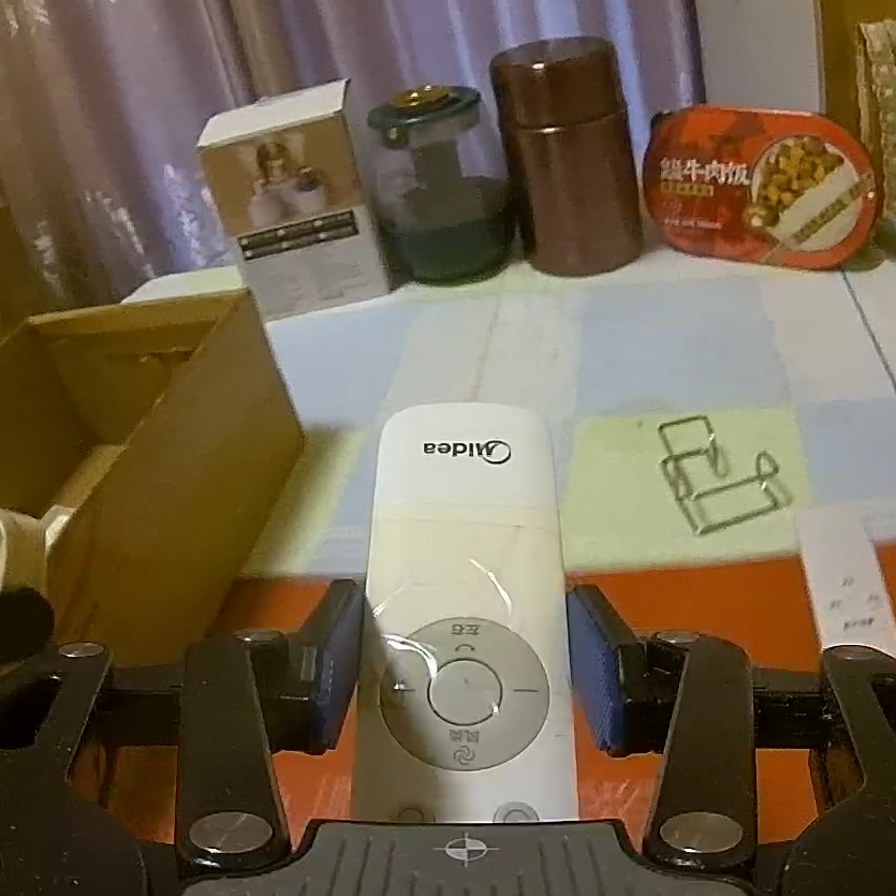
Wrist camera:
In standard image coordinates, is the x value of the boxed ready meal greater than half the image width?
(A) yes (B) no
Answer: (A)
If this photo were rotated 90 degrees counterclockwise, would the boxed ready meal be below or above the brown canister?
(A) below (B) above
Answer: (B)
